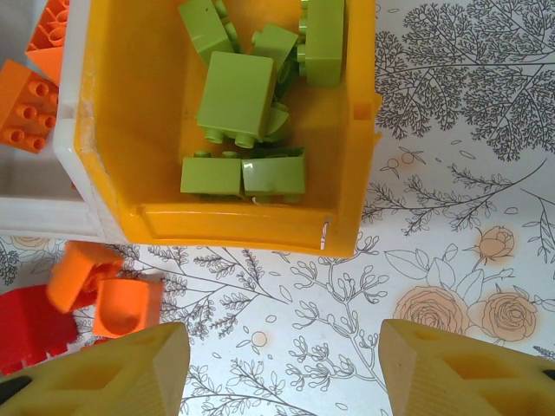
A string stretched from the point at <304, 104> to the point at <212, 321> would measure 0.14 metres.
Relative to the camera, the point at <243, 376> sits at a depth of 0.20 metres.
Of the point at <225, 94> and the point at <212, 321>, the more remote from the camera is the point at <212, 321>.
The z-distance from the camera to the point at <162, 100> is 0.19 metres.
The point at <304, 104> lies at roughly 0.21 metres from the camera.
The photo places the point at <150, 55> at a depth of 0.18 metres.
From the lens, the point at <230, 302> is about 0.20 metres away.
